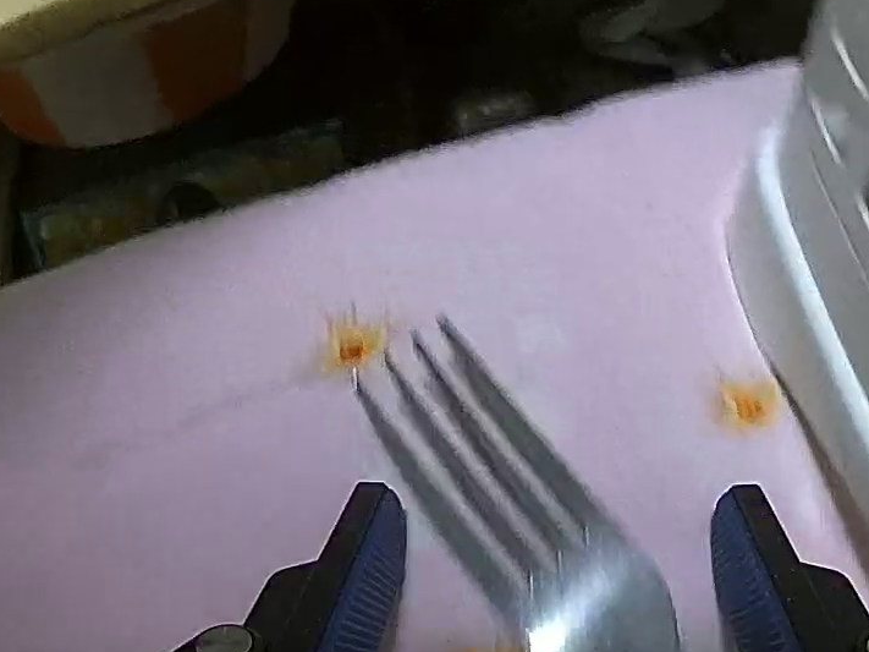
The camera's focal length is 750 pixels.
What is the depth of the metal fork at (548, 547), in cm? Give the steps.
Real span ≈ 2.2 cm
Endpoints: (485, 595), (602, 506)
Span in the image = √((602 − 485)² + (595 − 506)²) = 147 px
Distance = focal length × real span ÷ span in the image = 750 × 2.2 ÷ 147 = 11.2 cm
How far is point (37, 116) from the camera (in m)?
0.432
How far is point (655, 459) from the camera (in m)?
0.115
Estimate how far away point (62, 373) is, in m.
0.117
